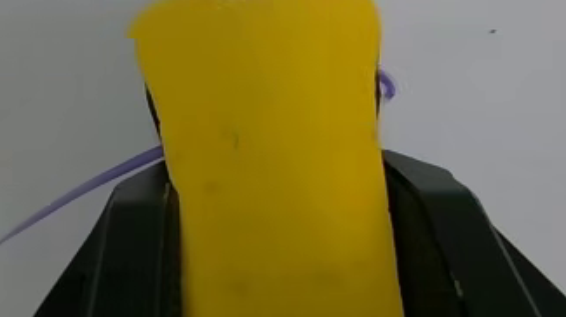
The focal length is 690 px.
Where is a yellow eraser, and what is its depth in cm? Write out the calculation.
Location: (283, 227)
Edges: (182, 263), (393, 239)
Size in the image = sqrt((393 - 182)**2 + (263 - 239)**2) = 212 px
True size ~ 2.4 cm
Depth = focal length * true size / size in the image = 690 * 2.4 / 212 = 7.8 cm
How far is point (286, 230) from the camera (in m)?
0.079
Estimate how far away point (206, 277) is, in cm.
7.5
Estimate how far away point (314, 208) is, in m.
0.080
